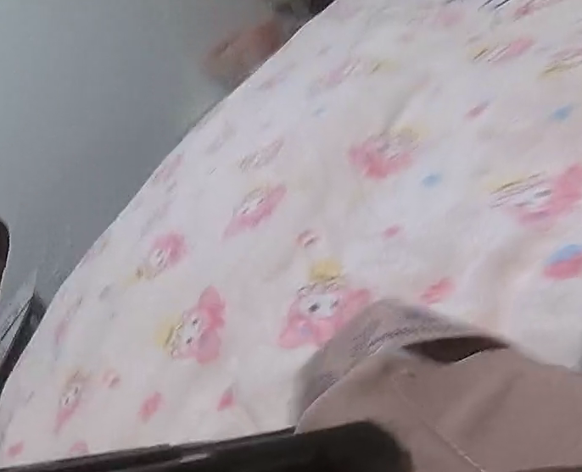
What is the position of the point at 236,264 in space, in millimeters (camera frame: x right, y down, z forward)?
(-57, 28, 542)

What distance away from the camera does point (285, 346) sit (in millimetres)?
420

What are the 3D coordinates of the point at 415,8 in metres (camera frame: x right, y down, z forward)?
(0.195, -0.423, 0.871)

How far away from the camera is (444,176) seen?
469 mm

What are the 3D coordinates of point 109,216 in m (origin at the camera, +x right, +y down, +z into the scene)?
(-0.771, -0.114, 2.131)

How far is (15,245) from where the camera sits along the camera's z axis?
193.6 centimetres

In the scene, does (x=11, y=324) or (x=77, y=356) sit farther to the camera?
(x=11, y=324)

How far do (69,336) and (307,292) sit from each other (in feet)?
1.48

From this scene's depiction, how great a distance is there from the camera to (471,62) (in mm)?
624

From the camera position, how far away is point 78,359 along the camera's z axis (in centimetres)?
64.5

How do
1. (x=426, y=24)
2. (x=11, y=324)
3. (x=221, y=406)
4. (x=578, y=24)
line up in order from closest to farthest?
1. (x=221, y=406)
2. (x=578, y=24)
3. (x=426, y=24)
4. (x=11, y=324)

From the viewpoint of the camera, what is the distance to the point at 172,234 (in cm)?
71.9

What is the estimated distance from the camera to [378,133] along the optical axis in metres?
0.58

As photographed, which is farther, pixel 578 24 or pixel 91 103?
pixel 91 103

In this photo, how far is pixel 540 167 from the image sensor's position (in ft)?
1.33

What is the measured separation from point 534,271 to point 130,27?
2254 mm

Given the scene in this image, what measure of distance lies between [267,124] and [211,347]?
17.86 inches

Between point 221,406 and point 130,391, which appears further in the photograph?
point 130,391

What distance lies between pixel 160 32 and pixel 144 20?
98 millimetres

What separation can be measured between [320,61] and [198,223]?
0.44 metres

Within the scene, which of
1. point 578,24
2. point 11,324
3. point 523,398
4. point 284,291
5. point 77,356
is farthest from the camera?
point 11,324

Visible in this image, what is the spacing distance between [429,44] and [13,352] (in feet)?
4.28

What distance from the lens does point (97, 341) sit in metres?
0.64
